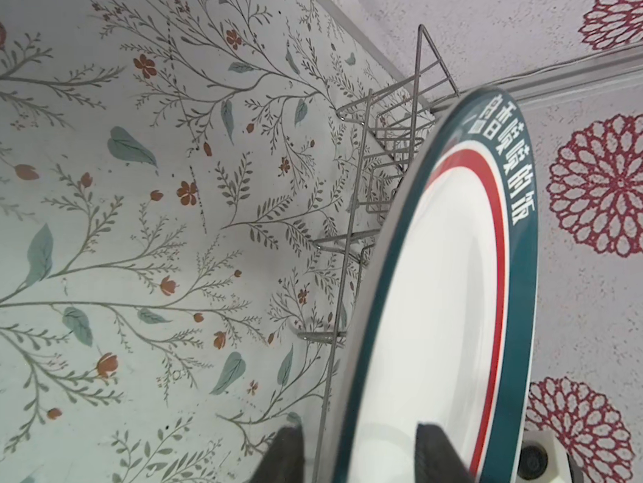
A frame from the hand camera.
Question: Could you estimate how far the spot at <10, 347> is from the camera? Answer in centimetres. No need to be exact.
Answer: 21 cm

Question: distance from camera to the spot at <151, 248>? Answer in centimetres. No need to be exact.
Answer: 27 cm

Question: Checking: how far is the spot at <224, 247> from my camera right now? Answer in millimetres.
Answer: 319 mm

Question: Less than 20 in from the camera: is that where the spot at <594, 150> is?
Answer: nope

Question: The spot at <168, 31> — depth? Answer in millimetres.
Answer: 291 mm

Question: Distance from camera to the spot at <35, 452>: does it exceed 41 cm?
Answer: nope

